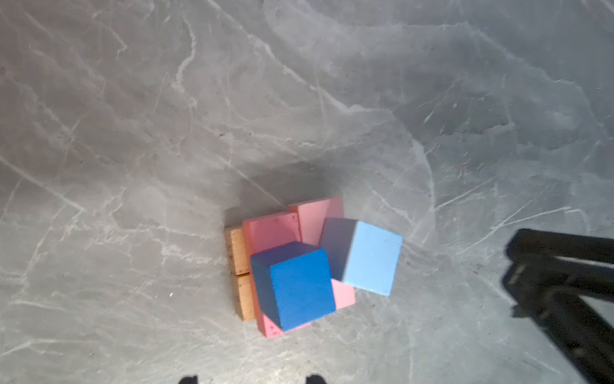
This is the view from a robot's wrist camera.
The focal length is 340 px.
**Question:** Tell me how far into the scene the spot at pixel (x=113, y=375) sits, measured from the camera.
A. 9.5 inches B. 4.7 inches C. 6.6 inches
**Answer:** C

**Question:** Tell me the distance between the camera and the spot at pixel (x=70, y=56).
A. 4.0 inches B. 6.4 inches
**Answer:** B

**Question:** Is the distance from the camera to the spot at pixel (x=334, y=192) smaller than the distance from the camera to the dark-blue cube seen at (x=297, y=285)?
A. Yes B. No
**Answer:** B

**Question:** Tell me the distance between the spot at pixel (x=455, y=9) and the dark-blue cube seen at (x=297, y=285).
A. 9.8 inches B. 5.9 inches
**Answer:** A

**Question:** What is the depth value of the spot at pixel (x=480, y=262)?
A. 3.9 inches B. 5.6 inches C. 8.1 inches D. 11.7 inches
**Answer:** D

**Question:** The spot at pixel (x=135, y=58): more than 5 inches from the lens or not?
A. No B. Yes
**Answer:** B

